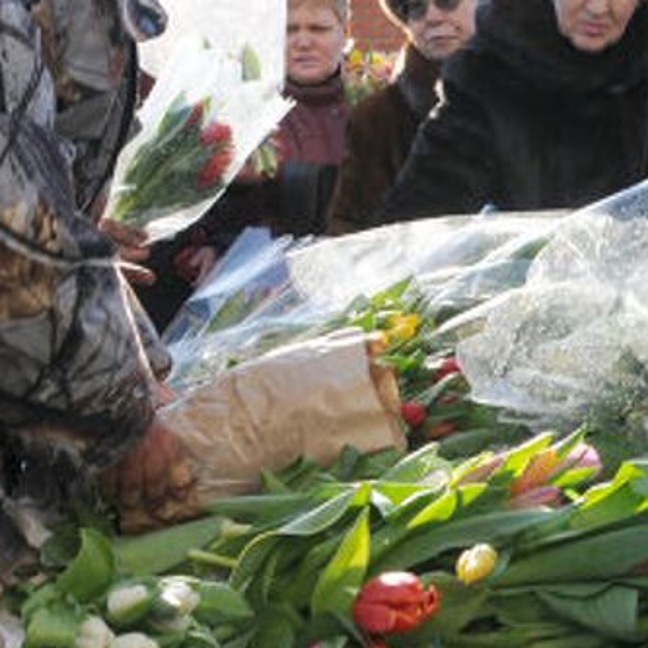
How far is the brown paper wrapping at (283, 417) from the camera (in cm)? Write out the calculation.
Edges: (179, 443), (395, 380)
Real span ≈ 25.5 cm
Span in pixels = √((395 − 179)² + (443 − 380)²) = 225 px
Focal length ≈ 1880 px
Depth = focal length × real span ÷ span in pixels = 1880 × 25.5 ÷ 225 = 213.1 cm
